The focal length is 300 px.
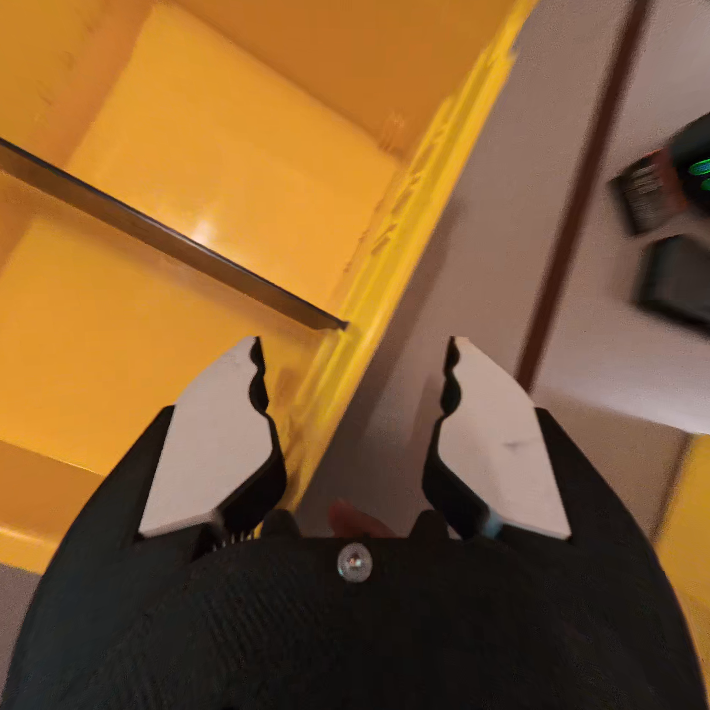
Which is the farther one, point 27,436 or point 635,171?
point 635,171

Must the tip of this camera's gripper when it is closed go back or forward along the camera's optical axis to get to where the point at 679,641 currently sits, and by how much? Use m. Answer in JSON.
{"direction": "back", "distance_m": 0.099}

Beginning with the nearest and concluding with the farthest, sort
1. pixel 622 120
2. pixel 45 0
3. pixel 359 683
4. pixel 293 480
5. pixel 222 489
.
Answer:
pixel 359 683
pixel 222 489
pixel 293 480
pixel 45 0
pixel 622 120

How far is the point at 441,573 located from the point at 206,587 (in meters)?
0.038

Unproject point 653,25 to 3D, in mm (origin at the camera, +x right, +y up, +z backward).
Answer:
(248, 274, -247)

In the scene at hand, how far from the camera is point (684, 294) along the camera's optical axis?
24.3 centimetres

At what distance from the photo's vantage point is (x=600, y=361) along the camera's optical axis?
0.824 feet

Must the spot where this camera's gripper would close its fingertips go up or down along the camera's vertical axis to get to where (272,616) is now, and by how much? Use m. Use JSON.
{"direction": "down", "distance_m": 0.047}

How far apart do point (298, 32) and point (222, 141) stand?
69 millimetres

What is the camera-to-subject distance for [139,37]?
171 millimetres

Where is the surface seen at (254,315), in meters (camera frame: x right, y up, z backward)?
(-0.063, 0.025, -0.186)

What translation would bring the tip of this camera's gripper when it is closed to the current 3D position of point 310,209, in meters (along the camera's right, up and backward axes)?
(-0.029, 0.086, -0.049)

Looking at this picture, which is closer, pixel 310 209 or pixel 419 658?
pixel 419 658

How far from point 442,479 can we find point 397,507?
0.165m

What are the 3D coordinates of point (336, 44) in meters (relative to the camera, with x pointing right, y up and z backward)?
(-0.010, 0.164, -0.157)

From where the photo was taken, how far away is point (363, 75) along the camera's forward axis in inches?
6.52

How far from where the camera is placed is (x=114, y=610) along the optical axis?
48mm

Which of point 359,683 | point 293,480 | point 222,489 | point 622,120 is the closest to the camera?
point 359,683

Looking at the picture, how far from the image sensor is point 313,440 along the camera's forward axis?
0.100 metres

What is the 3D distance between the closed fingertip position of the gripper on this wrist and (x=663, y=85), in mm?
358

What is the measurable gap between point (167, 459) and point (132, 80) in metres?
0.224

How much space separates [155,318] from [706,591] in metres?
0.435

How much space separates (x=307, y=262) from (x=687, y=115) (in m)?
0.359

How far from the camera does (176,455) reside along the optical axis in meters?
0.073

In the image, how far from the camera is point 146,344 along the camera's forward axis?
17.4cm

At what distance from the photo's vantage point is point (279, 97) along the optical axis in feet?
0.612

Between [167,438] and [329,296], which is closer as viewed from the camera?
[167,438]
